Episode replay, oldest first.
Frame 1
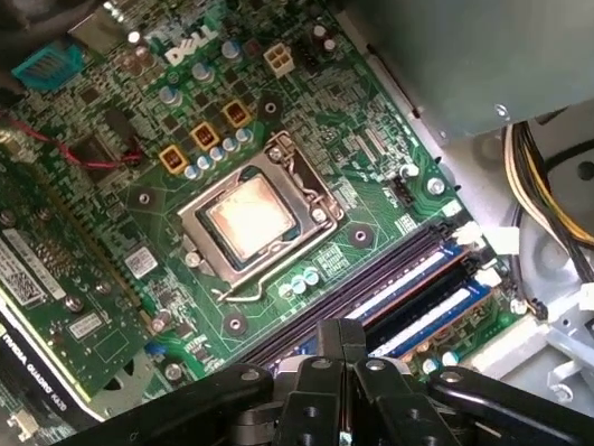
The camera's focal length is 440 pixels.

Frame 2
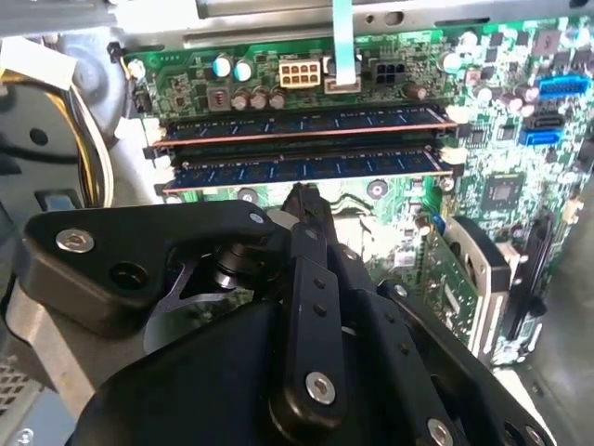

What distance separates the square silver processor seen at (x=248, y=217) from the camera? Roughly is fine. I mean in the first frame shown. ~21 cm
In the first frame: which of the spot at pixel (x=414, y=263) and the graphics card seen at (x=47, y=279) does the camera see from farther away the spot at pixel (x=414, y=263)
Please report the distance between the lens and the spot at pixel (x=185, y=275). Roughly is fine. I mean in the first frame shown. ~22 cm
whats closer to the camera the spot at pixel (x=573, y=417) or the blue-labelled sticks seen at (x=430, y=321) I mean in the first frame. the spot at pixel (x=573, y=417)
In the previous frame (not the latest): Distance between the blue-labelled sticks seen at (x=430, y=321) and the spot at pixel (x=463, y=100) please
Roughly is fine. ~9 cm
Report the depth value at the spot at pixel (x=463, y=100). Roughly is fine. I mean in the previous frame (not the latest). ~16 cm
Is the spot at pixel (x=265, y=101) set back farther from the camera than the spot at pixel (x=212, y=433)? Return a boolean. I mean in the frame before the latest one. true
